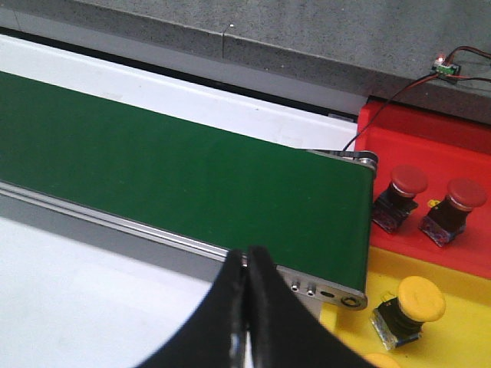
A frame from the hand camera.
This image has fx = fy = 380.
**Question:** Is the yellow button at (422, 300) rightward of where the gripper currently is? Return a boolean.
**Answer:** True

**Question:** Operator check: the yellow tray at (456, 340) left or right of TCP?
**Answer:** Right

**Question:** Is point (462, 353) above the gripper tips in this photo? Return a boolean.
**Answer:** False

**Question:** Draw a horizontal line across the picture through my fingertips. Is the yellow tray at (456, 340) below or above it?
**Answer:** Below

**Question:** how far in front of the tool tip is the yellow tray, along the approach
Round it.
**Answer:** ~18 cm

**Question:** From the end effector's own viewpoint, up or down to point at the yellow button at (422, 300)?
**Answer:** Down

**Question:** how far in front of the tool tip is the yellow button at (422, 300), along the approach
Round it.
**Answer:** ~15 cm

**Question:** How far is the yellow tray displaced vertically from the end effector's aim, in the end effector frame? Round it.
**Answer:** 20 cm down

